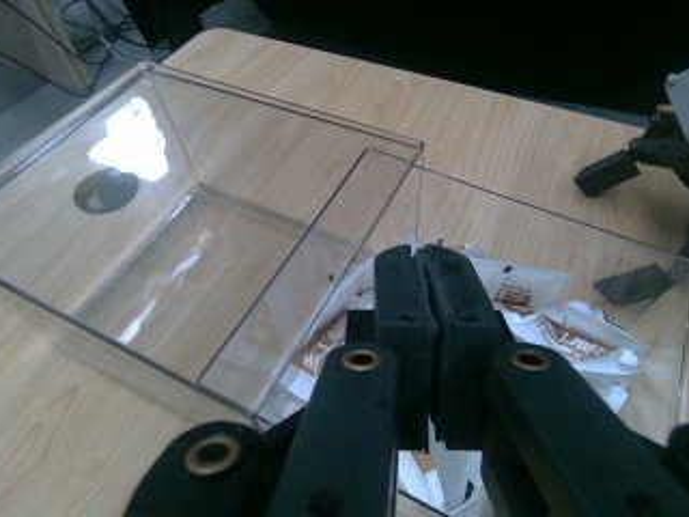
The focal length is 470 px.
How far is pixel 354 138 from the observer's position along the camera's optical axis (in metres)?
0.255

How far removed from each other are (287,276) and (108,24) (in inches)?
71.21

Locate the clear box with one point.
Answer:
(173, 138)

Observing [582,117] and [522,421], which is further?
[582,117]

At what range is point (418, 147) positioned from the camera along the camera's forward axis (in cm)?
23.1

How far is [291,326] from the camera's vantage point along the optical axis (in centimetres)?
20.9

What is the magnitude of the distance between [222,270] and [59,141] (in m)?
0.124

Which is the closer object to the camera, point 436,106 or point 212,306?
point 212,306

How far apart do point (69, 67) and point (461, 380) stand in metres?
1.696

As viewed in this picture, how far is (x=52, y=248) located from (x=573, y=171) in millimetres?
373

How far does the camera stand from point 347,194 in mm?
226

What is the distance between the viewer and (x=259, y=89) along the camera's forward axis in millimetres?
457

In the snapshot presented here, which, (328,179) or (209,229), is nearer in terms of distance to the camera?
(328,179)

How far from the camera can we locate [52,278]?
11.69 inches

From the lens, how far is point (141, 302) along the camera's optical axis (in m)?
0.322

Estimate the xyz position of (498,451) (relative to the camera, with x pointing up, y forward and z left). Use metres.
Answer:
(-0.030, 0.072, -0.024)

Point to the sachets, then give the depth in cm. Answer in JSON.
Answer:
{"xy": [547, 324], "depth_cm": 22.9}

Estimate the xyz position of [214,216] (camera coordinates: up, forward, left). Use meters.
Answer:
(0.032, 0.363, 0.099)

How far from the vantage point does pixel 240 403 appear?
0.538 feet
